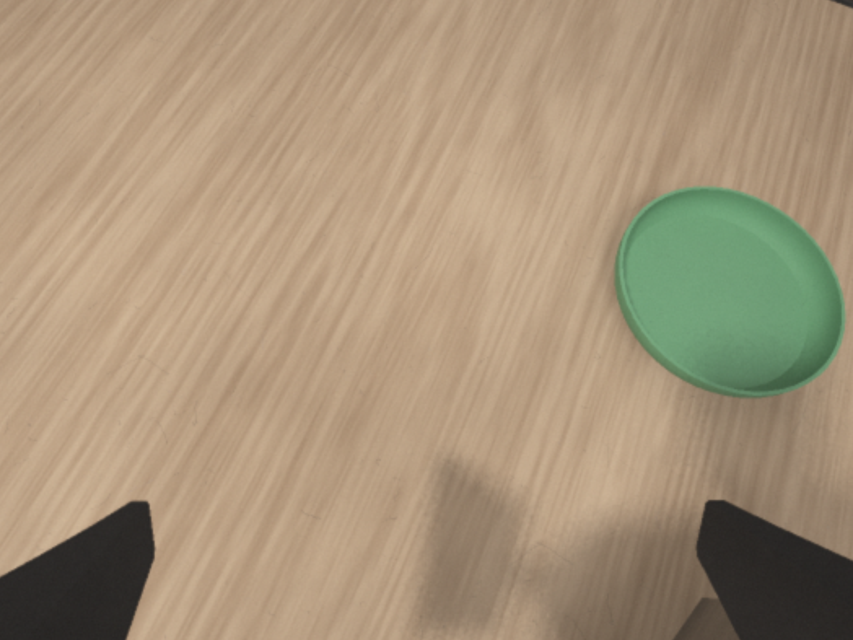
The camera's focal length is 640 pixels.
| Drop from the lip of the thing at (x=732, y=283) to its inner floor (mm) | 14 |
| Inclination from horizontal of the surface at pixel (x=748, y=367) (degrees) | 0 |
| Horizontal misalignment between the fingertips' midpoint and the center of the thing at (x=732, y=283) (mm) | 195 |
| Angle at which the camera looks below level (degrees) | 66 |
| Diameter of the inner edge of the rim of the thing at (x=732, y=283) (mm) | 99 |
